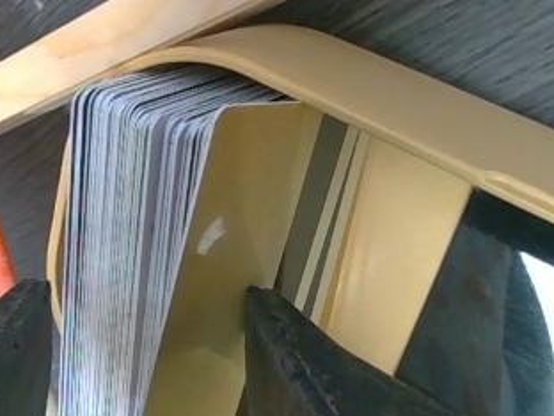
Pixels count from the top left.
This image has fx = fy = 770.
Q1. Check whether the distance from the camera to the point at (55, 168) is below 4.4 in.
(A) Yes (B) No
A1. (B)

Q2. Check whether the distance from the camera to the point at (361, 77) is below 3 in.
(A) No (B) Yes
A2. (A)

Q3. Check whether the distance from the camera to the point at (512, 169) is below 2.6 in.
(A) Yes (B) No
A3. (B)

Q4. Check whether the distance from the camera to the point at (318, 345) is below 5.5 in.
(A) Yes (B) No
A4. (A)

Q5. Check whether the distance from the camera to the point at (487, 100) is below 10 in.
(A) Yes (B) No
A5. (A)

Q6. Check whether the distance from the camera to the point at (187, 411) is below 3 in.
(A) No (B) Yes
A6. (A)

